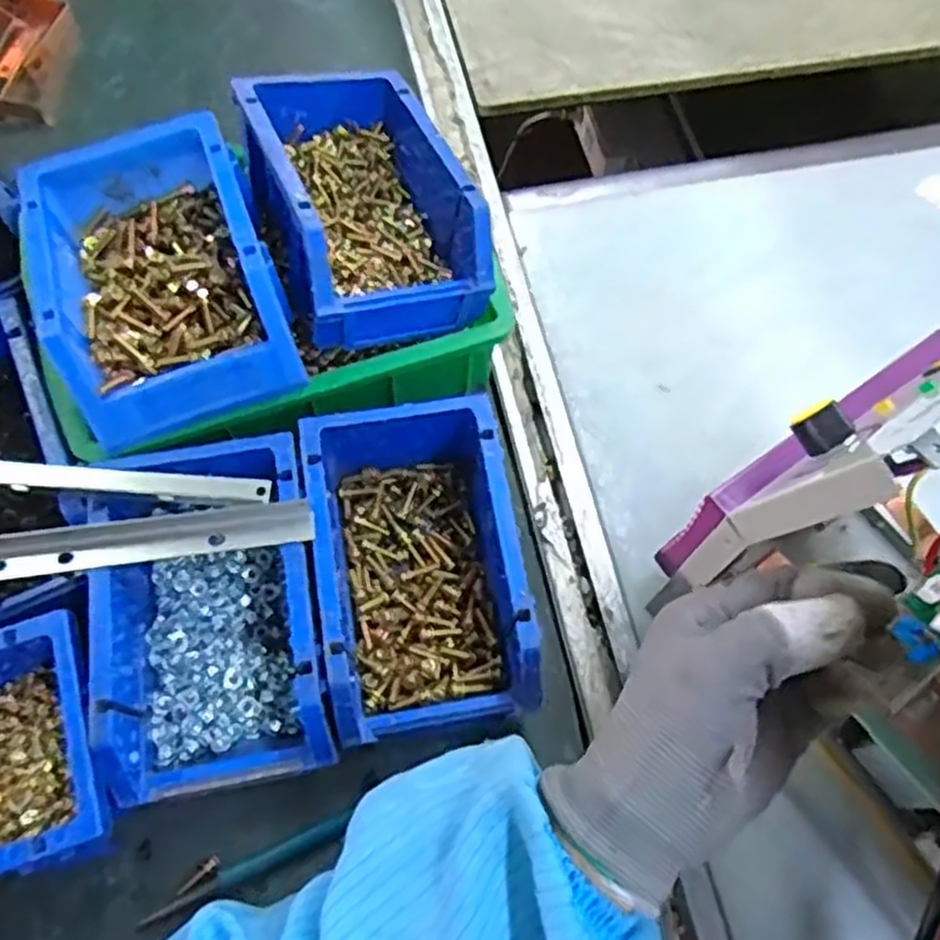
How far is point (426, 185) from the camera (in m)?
0.394
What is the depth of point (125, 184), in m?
0.369
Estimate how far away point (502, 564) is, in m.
0.367
